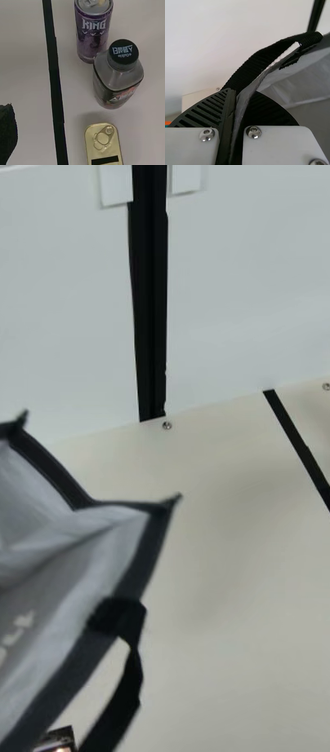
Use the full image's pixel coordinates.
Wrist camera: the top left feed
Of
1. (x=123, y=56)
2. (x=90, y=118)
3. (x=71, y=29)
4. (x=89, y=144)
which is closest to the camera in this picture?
(x=123, y=56)

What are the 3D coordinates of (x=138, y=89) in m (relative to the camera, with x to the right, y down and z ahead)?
(0.110, 0.013, 0.466)

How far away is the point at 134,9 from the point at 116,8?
0.127 ft

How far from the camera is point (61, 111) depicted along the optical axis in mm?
452

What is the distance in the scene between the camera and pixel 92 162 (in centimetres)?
37.3

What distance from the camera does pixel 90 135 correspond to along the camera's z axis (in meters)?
0.39

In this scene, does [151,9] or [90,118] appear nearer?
[90,118]

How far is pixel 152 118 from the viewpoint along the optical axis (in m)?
0.44

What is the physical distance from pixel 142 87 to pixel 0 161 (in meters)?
0.40

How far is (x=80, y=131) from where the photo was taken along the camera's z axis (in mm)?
437

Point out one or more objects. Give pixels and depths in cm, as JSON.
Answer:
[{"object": "tin", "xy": [103, 157], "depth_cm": 37.6}]

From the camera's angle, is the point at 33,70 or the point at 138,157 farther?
the point at 33,70

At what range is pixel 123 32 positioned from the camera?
1.689 ft

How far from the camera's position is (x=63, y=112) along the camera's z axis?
45.1 cm

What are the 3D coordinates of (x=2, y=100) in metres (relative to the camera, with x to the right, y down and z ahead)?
(-0.142, 0.032, 0.462)

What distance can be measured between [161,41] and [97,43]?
167 mm

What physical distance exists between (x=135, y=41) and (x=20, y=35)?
23.4 cm

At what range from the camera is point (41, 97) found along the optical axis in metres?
0.46
